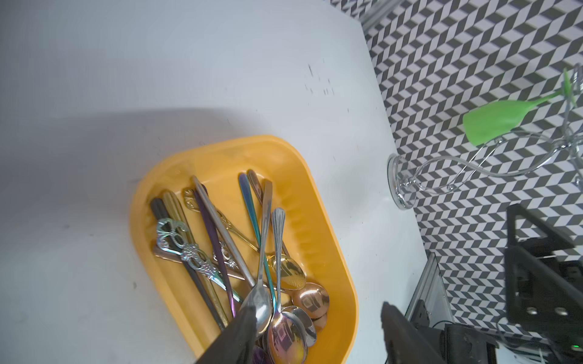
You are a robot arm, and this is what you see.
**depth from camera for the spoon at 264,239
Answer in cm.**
Roughly 25.2 centimeters.

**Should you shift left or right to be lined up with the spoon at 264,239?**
Left.

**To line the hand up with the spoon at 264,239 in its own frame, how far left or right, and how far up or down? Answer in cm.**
Left by 5.5 centimeters, then down by 7.1 centimeters.

